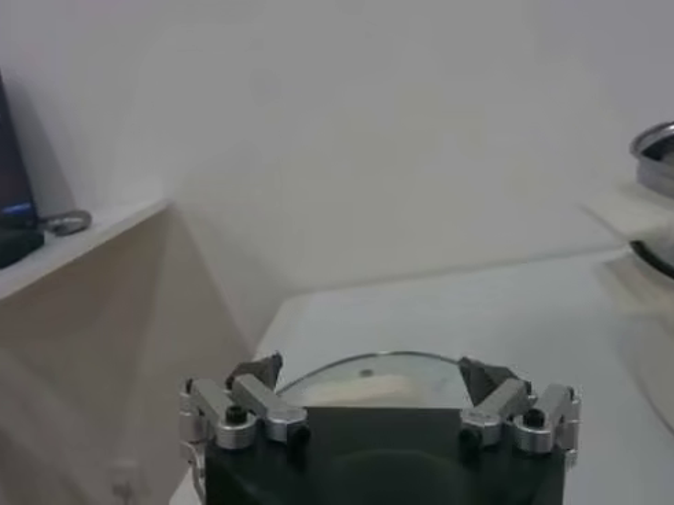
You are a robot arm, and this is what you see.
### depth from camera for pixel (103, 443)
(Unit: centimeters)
about 103.3 centimeters

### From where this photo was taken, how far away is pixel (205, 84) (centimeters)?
about 69.1 centimeters

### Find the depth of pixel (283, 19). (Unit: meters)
about 0.636 meters

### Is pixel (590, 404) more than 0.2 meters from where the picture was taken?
yes

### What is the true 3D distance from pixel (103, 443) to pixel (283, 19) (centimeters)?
about 96.9 centimeters

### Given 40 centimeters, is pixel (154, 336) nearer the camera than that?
no

